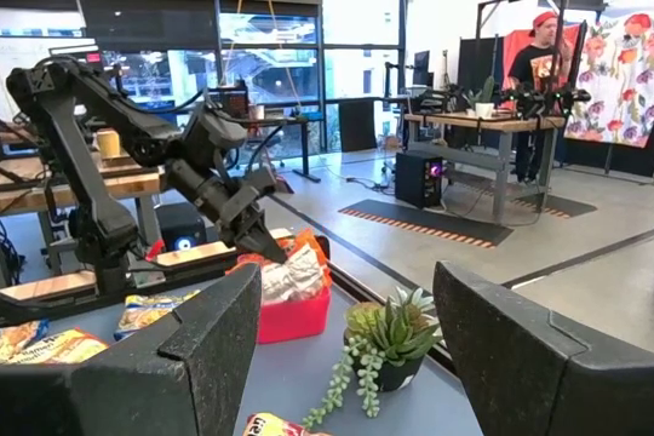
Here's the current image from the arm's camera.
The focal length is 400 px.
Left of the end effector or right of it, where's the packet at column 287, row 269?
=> Left.
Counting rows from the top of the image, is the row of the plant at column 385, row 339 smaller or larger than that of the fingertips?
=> Larger.
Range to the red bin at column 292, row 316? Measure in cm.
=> About 52.6 cm.
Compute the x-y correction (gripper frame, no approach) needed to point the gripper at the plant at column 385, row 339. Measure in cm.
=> Right 6.4 cm / down 21.7 cm.
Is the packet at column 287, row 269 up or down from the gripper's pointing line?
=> Down.
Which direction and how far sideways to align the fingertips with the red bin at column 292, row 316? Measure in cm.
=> Left 4.1 cm.
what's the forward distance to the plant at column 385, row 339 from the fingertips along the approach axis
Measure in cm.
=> About 25.6 cm.
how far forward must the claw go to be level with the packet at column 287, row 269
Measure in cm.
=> About 36.4 cm.
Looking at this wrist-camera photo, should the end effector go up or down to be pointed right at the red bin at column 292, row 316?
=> Down.
